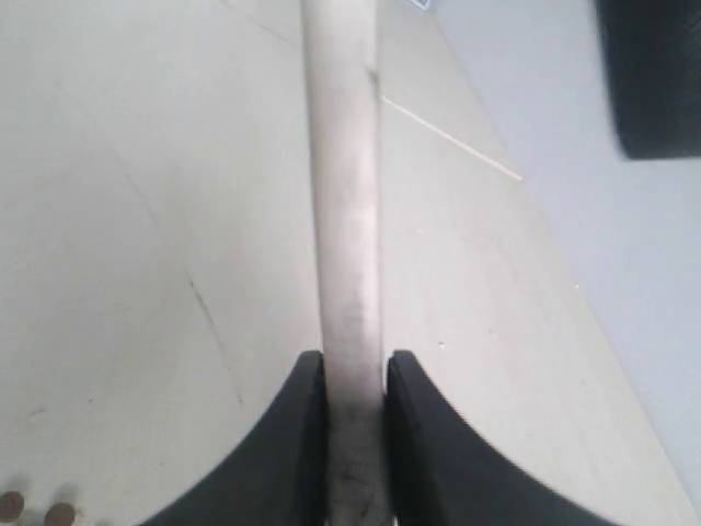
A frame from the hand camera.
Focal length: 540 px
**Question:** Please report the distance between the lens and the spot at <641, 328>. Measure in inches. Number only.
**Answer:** 17.3

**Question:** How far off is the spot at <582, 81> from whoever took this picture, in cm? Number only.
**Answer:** 60.2

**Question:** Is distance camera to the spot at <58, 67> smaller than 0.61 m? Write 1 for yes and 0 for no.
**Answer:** 1

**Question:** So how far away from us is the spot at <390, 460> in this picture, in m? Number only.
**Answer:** 0.104

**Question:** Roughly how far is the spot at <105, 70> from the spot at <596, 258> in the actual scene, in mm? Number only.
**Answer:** 431

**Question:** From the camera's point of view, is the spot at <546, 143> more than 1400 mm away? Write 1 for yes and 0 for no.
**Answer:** 0

